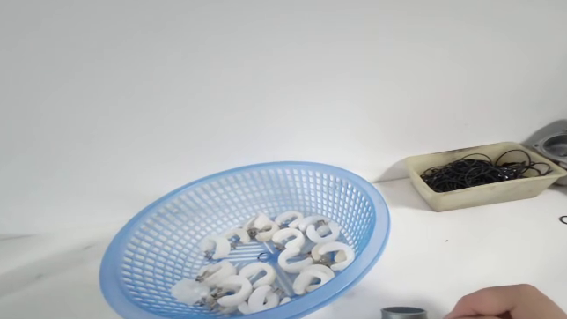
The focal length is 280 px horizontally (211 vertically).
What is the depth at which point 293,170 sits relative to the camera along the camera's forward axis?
38.1 centimetres

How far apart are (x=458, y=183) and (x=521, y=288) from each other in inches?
10.50

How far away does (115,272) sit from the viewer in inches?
9.85

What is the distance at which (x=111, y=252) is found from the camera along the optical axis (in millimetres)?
276

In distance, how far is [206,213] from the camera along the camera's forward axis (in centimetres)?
38.9

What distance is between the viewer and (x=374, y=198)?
0.265 meters

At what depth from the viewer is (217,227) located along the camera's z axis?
1.304 feet

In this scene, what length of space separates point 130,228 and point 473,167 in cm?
44.2

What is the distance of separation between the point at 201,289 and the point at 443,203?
0.320 meters

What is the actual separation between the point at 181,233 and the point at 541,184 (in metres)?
0.470

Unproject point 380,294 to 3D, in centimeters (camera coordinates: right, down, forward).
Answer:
(9.8, 17.9, 24.3)

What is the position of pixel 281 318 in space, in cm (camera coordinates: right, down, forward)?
(-0.3, 14.2, 16.6)

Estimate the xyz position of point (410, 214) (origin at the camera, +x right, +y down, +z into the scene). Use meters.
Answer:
(0.179, 0.096, 0.361)

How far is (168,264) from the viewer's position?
31.6 cm

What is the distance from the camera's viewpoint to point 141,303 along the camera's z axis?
0.704ft

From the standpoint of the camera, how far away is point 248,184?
1.320 ft
